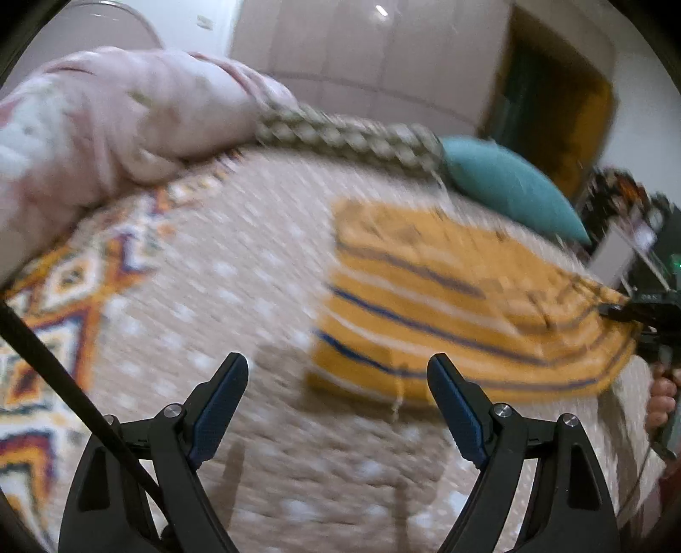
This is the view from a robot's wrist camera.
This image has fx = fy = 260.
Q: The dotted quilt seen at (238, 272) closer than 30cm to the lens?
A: yes
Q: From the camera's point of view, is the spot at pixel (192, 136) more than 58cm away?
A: no
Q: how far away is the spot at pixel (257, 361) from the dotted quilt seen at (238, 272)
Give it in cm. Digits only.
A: 8.7
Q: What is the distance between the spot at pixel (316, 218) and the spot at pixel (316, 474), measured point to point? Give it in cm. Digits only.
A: 26.7
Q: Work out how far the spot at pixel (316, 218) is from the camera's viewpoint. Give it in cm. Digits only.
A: 30.9
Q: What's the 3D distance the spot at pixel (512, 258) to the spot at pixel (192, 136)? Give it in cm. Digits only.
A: 53.5
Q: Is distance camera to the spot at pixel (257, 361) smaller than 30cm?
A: yes
